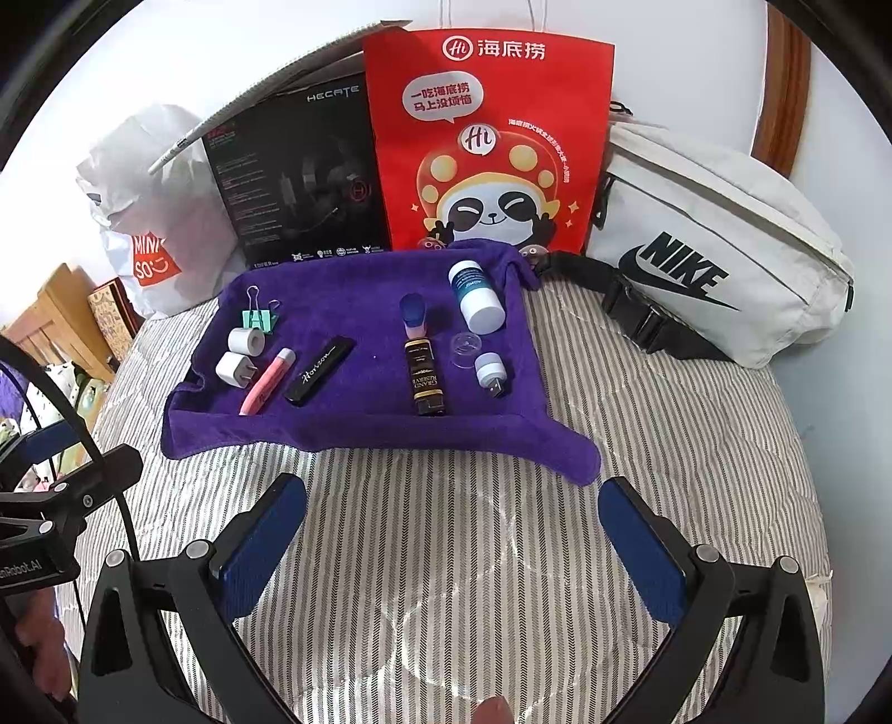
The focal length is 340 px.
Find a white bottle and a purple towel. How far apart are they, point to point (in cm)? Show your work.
White bottle: at (481, 307), depth ≈ 29.3 cm
Purple towel: at (363, 405), depth ≈ 27.9 cm
Gap in the image plane ≈ 13.0 cm
Depth gap = 29.3 - 27.9 = 1.4 cm
Distance = sqrt(gap in the image plane^2 + depth gap^2) = sqrt(13.0^2 + 1.4^2) = 13.1 cm
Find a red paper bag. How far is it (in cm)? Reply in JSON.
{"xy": [490, 124], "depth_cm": 25.9}
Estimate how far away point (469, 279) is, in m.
0.315
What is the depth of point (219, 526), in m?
0.219
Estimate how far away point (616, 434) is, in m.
0.256
